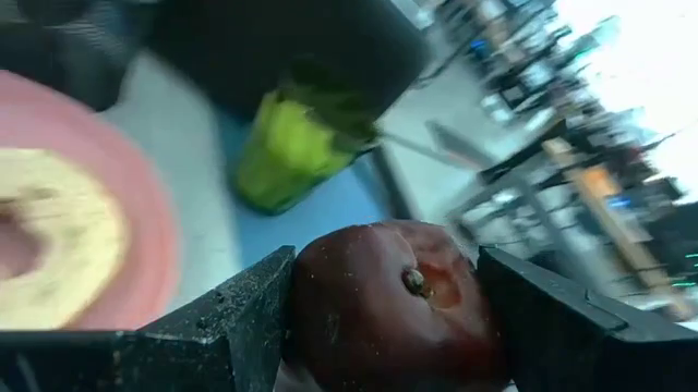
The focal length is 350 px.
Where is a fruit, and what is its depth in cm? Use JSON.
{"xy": [394, 330], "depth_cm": 8.0}
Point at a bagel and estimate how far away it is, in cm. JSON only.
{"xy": [57, 201], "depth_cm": 18.0}
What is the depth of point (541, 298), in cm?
7.2
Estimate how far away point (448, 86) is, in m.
4.171
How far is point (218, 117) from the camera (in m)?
0.333
